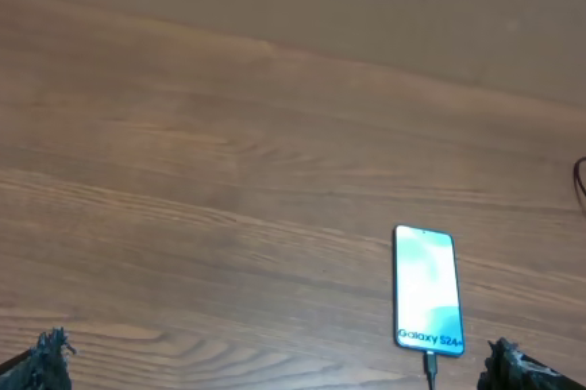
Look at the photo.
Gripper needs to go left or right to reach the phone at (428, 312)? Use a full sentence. Compared with the jaws, the phone at (428, 312) is off to the right.
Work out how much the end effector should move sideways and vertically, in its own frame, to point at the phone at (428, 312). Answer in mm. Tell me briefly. Go 165 millimeters to the right and 242 millimeters down.
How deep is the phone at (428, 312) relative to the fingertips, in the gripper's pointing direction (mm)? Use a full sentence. Along the tool axis, the phone at (428, 312) sits beyond the tool tip by 319 millimeters.
